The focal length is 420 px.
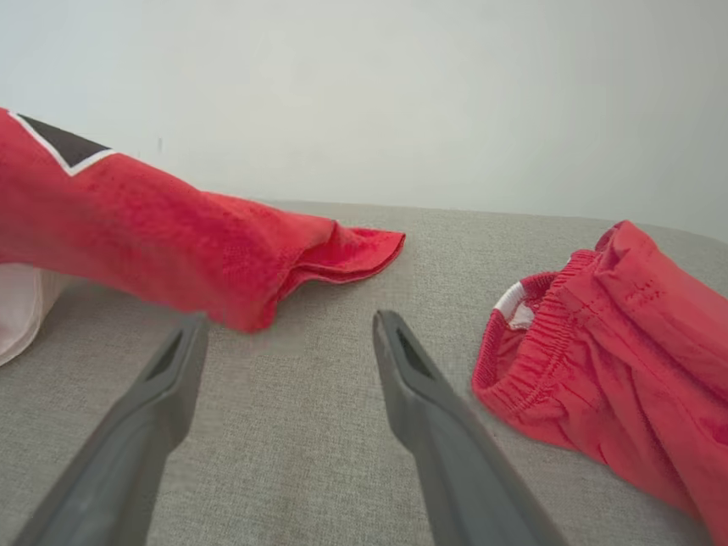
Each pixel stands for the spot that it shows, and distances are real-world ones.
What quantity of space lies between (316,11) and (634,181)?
36.9 centimetres

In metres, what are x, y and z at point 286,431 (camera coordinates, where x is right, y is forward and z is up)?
(-0.038, 0.193, -0.077)

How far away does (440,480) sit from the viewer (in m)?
0.070

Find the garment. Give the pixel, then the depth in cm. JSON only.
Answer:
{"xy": [16, 205], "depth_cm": 14.2}

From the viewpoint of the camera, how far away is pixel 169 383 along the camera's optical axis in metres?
0.079

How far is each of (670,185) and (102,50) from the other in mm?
641

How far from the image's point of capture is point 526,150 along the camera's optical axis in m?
0.477

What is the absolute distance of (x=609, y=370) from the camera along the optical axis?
0.176 metres

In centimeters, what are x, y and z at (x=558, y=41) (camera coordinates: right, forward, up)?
(17.6, 42.6, 21.2)

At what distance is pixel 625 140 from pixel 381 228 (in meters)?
0.284

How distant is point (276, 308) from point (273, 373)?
5.4 centimetres

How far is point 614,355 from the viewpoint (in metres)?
0.173

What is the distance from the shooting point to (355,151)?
1.630 ft

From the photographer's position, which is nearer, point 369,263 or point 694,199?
point 369,263

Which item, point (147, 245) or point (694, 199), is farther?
point (694, 199)

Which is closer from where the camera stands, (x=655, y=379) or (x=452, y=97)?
(x=655, y=379)

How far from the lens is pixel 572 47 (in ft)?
1.401

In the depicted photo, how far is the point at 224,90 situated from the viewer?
0.477 meters
